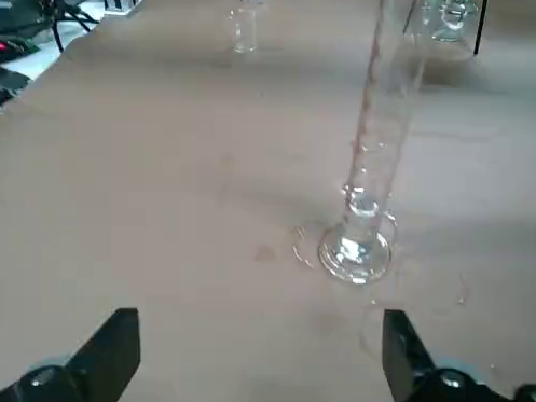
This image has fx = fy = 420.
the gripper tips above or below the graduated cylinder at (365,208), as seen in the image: below
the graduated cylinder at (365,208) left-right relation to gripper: right
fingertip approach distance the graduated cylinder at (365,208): 6 inches
